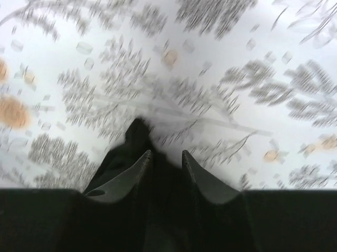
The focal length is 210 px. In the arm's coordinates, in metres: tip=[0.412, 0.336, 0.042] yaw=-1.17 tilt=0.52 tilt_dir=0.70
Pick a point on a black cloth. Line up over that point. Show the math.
Black cloth: at (132, 139)
Spot straight below the gripper: (171, 141)
Error right in the image ≈ -0.029 m
Error up in the image ≈ 0.004 m
Image right, in the arm's axes = (cos(yaw), sin(yaw)) = (cos(-1.17), sin(-1.17)) = (0.390, -0.921)
Image up, in the arm's axes = (-sin(yaw), cos(yaw)) = (0.921, 0.390)
Move = error right × image right + error up × image up = -0.029 × (0.390, -0.921) + 0.004 × (0.921, 0.390) = (-0.008, 0.028) m
New position = tip + move = (0.412, 0.336) + (-0.008, 0.028) = (0.404, 0.364) m
Distance to move = √((-0.008)² + 0.028²) = 0.029 m
Already lined up (within 0.02 m)? 0.029 ≥ 0.02, so no
